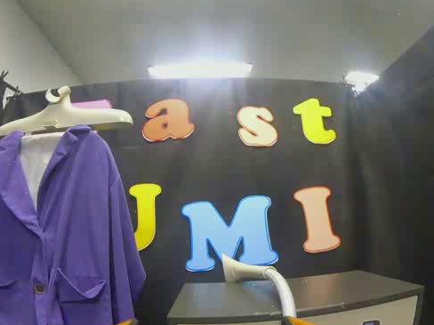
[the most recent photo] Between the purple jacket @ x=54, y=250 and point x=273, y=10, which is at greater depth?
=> That's point x=273, y=10.
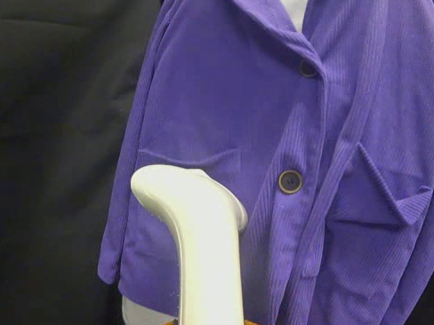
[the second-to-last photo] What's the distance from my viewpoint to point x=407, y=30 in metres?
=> 2.25 m from the camera.
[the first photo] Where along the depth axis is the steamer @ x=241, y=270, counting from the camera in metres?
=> Somewhere near 0.70 m.
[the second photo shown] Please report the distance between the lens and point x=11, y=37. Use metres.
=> Around 0.56 m.
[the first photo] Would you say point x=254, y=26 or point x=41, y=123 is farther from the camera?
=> Point x=254, y=26, I'd say.
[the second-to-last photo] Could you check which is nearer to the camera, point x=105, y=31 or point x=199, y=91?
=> Point x=199, y=91 sits closer.
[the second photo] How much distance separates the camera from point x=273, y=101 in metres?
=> Its depth is about 0.28 m.
